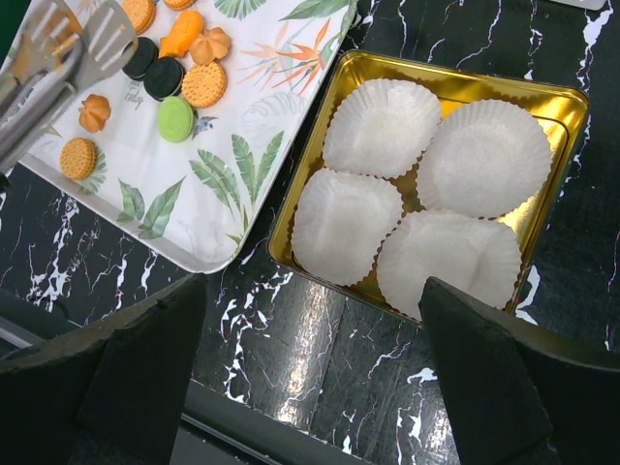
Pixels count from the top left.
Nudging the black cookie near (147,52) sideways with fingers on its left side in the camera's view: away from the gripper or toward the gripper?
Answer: Toward the gripper
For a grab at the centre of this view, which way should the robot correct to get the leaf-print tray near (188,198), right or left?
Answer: Left
